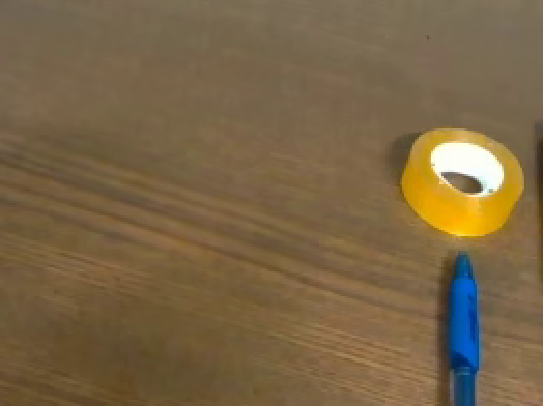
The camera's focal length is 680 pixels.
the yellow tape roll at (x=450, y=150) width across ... 0.05 meters
